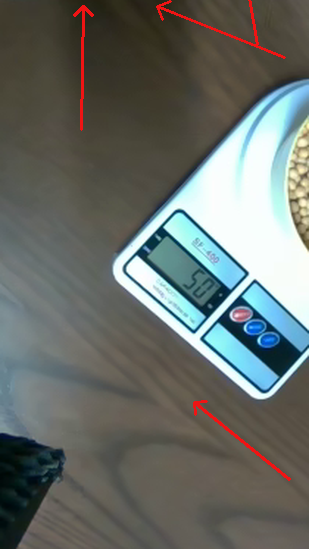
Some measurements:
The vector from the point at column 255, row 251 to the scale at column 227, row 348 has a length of 70 millimeters.
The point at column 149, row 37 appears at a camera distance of 303 millimeters.
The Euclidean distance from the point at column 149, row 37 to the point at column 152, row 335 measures 201 millimeters.
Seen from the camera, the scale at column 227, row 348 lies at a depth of 334 millimeters.
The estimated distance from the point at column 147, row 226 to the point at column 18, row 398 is 136 millimeters.
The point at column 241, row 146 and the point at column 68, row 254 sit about 133 millimeters from each other.
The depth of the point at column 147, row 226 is 304 millimeters.
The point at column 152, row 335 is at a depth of 335 millimeters.
